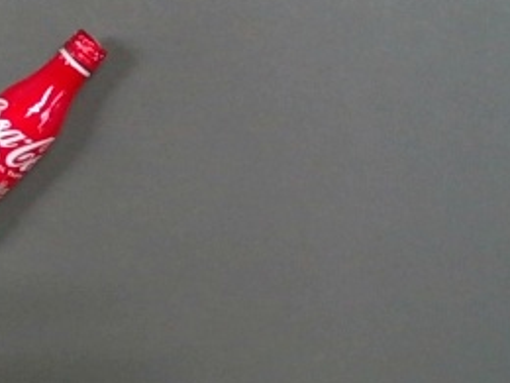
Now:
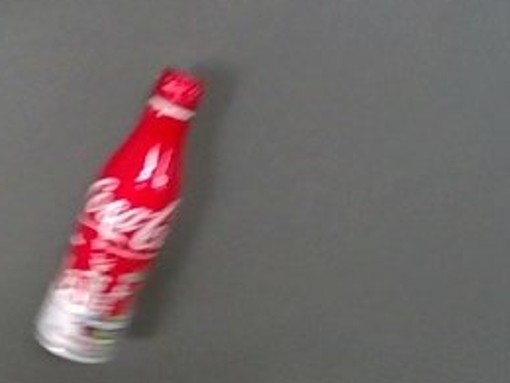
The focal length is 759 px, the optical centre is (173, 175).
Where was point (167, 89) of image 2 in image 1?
[77, 45]
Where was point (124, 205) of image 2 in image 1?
[8, 125]
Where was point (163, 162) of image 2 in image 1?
[53, 103]
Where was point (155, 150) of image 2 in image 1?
[50, 91]
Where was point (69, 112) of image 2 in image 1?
out of view
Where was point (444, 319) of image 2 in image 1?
[237, 310]
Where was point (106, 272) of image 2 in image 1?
out of view
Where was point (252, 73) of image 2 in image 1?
[149, 60]
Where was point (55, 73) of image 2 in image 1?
out of view
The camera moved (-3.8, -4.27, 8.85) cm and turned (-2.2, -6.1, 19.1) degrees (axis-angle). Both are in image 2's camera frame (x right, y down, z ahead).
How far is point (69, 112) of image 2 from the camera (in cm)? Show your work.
In image 1: out of view, so can't triangulate
Depth ~ 48.5 cm
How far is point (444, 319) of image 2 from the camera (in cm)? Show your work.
In image 1: (237, 310)
Lens distortion: small
Corrected for the turn = (237, 310) rotated by (2.2, 6.1, -19.1) degrees = (354, 241)
Shift in x = 354 - 444 = -90 px
Pixels from centre = 354 - 173 = 181 px
Depth = (focal length * move right - pixels from centre * move ahead) / shift = (759 * (-3.8) - 181 * 8.85) / (-90) = (-2884.2 - 1601.85) / (-90) = -4486.05 / (-90) = 49.8 cm
